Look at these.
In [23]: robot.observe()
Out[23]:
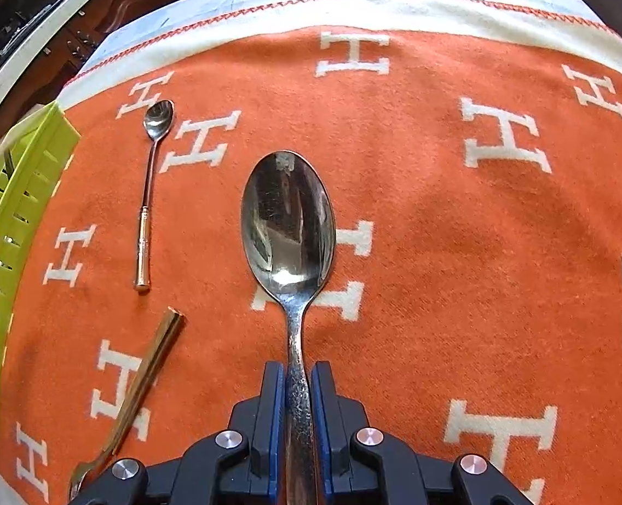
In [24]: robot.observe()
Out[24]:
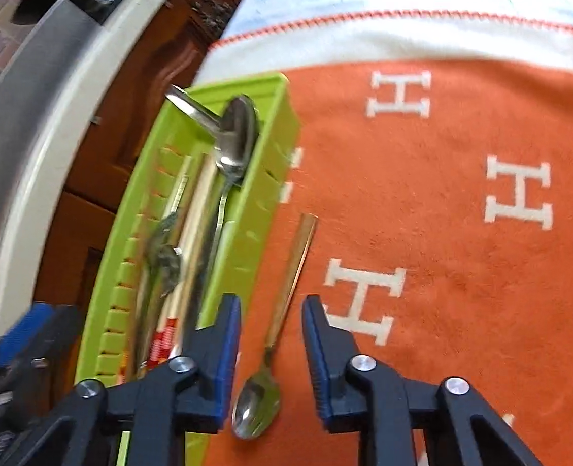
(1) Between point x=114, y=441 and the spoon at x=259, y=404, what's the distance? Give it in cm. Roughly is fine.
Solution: 12 cm
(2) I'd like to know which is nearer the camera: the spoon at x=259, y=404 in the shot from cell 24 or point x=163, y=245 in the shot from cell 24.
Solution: The spoon at x=259, y=404 in the shot from cell 24
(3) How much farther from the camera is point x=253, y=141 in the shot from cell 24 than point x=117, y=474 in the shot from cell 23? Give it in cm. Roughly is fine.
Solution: 16 cm
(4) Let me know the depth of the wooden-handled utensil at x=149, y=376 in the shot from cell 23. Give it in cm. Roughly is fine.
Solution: 14 cm
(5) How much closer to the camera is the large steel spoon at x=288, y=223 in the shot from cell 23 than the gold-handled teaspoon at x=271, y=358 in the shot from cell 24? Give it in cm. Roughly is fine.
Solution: 5 cm
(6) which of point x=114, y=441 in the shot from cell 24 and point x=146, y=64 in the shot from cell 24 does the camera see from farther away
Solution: Point x=146, y=64 in the shot from cell 24
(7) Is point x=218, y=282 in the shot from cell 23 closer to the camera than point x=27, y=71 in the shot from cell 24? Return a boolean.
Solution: True
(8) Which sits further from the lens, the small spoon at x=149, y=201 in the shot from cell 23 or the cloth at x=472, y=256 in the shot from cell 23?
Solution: The small spoon
